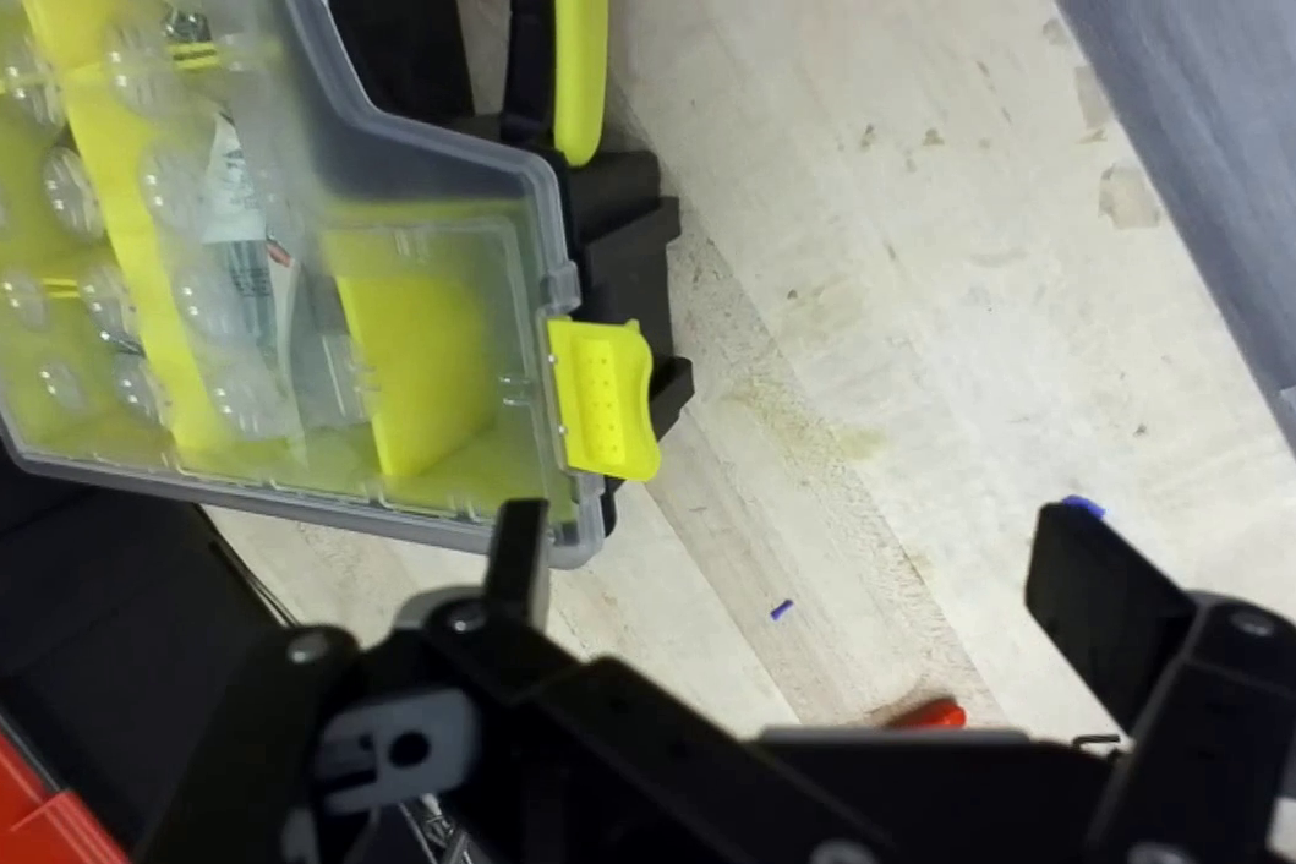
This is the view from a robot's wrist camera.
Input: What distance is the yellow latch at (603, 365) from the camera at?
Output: I'd say 25.8 centimeters.
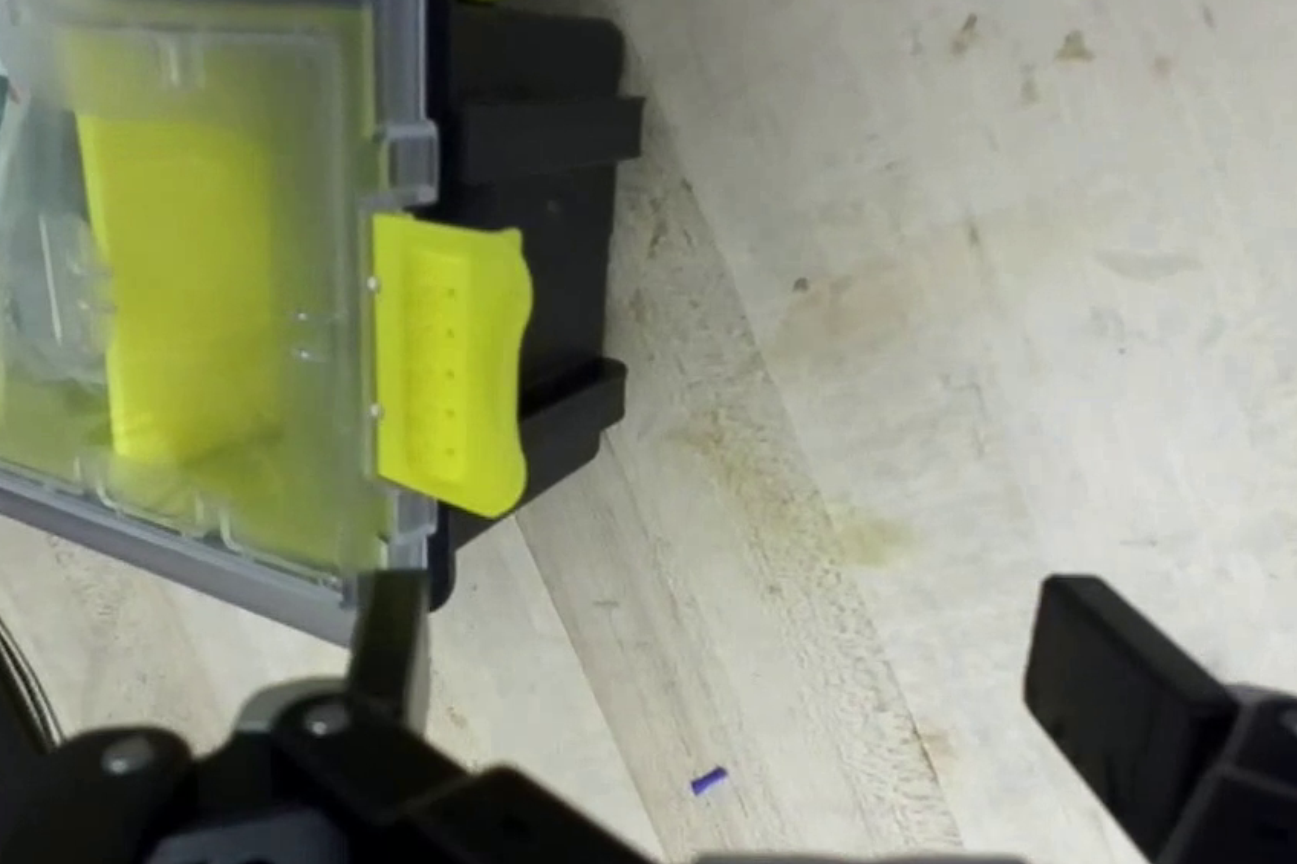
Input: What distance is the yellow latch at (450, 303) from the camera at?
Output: I'd say 18.5 centimeters.
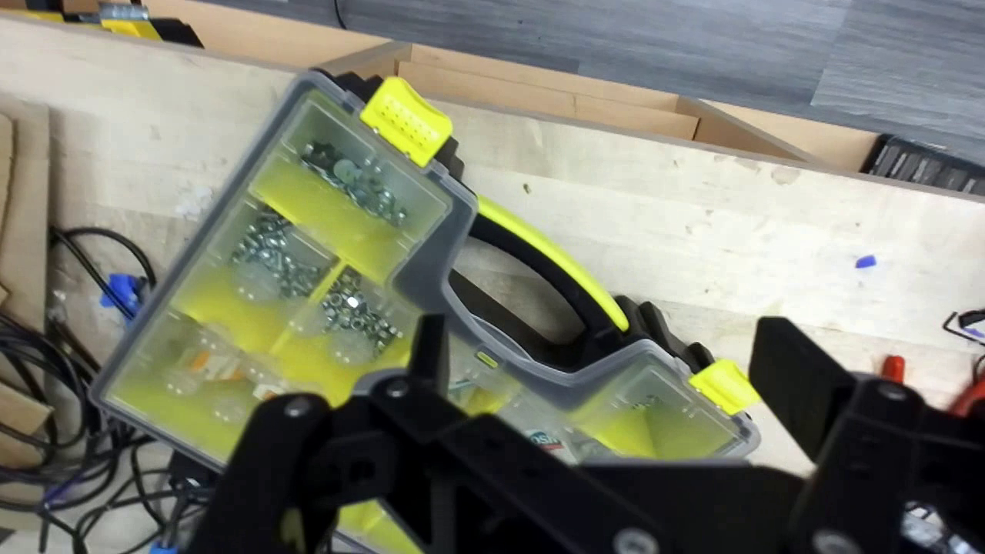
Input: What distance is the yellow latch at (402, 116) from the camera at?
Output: I'd say 33.3 centimeters.
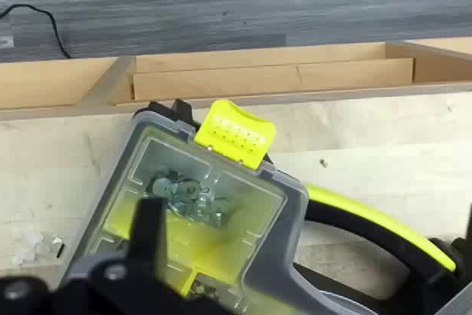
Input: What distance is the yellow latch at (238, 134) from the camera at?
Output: I'd say 37.4 centimeters.
